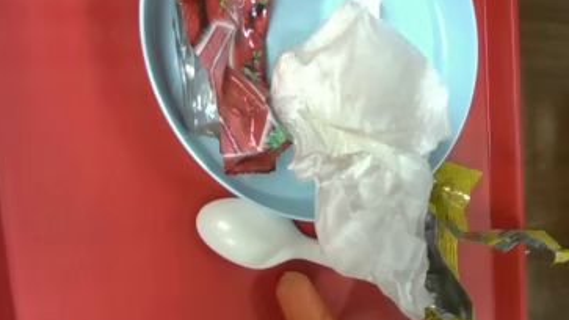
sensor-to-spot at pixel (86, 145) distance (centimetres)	23
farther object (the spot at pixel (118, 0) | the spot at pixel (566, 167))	spot at pixel (566, 167)
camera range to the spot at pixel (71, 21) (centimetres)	23
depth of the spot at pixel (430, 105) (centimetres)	21
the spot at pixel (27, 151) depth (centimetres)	23
